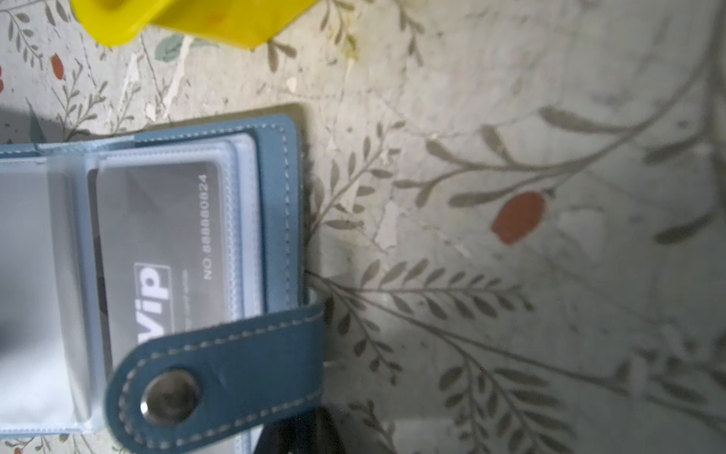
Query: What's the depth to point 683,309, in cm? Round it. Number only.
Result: 7
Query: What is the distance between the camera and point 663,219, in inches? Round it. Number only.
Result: 3
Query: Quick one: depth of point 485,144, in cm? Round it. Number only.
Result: 8
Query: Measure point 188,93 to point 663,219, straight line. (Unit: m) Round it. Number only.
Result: 0.11
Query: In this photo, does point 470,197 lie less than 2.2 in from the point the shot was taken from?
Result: No
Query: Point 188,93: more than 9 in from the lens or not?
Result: No
